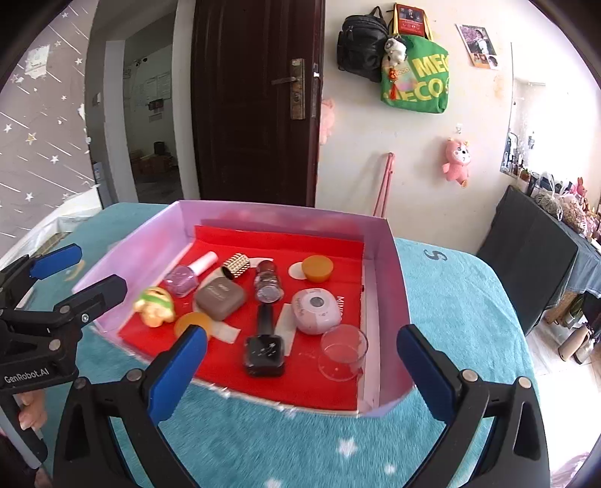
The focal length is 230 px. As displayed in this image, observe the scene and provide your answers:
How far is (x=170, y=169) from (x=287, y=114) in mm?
3491

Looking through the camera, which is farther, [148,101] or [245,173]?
[148,101]

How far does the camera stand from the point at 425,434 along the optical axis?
0.127m

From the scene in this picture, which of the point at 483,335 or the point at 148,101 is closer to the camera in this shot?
the point at 483,335

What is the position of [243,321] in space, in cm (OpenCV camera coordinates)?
(-5.9, 6.3, 22.5)

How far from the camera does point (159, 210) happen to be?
1.476 feet

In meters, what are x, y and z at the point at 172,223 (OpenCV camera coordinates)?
(-0.198, -0.057, 0.310)

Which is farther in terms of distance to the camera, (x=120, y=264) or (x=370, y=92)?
(x=370, y=92)

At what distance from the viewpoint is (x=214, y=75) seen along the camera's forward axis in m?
0.817

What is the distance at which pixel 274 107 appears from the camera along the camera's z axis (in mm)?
781

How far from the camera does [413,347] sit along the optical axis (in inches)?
3.40

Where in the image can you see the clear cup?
(343, 353)

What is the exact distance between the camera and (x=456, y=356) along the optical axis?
186 millimetres

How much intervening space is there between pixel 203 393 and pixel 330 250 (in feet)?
0.741

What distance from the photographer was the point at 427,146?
928mm

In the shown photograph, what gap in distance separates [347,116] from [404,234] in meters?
0.729

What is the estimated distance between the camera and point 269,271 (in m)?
0.254

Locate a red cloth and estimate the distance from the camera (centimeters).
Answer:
(319, 387), 17.1 centimeters

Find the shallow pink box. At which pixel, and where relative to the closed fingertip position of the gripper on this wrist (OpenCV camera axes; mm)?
[394,270], offset (88, -27, 78)

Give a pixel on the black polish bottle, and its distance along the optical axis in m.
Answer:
[264,347], 0.181 m

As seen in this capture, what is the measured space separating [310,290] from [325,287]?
38mm

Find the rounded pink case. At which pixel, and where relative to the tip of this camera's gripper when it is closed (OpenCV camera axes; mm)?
(316,311), offset (13, 10, 78)
